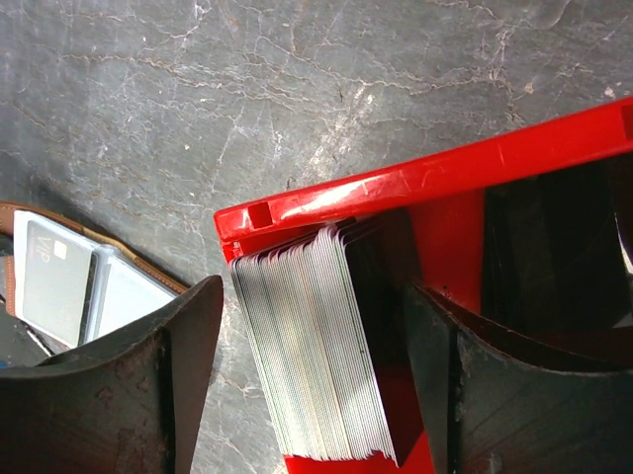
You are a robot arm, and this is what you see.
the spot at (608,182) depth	129 mm
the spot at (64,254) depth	250 mm
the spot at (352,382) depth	133 mm
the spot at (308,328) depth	134 mm
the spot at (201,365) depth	119 mm
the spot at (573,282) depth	142 mm
